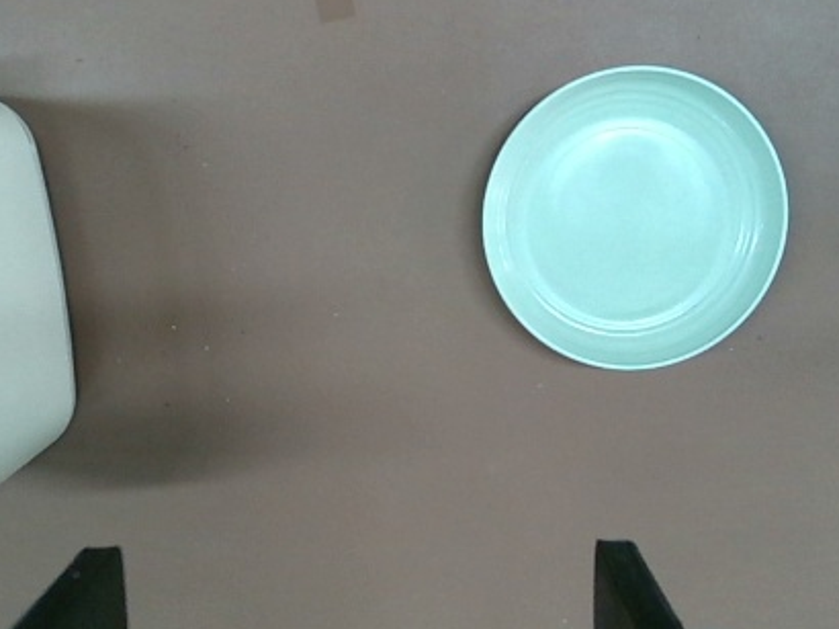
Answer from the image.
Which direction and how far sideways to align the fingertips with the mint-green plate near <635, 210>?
Right by 6.2 inches
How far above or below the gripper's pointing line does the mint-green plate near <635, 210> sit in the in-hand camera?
Up by 2.5 inches
